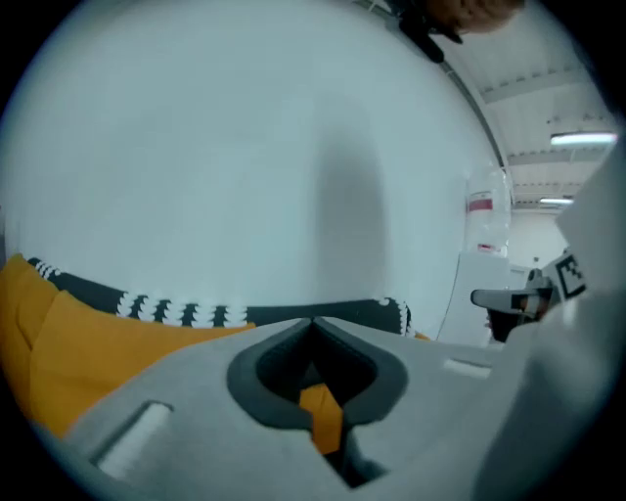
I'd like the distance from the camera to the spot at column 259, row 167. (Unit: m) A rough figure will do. 0.28 meters
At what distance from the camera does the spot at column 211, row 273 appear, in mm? 272 millimeters
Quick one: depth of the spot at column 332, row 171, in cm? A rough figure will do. 33 centimeters
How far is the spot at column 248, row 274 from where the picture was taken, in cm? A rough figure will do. 30 centimeters
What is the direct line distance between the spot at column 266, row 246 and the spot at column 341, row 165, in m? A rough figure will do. 0.27 meters
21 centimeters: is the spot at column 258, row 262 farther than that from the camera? Yes
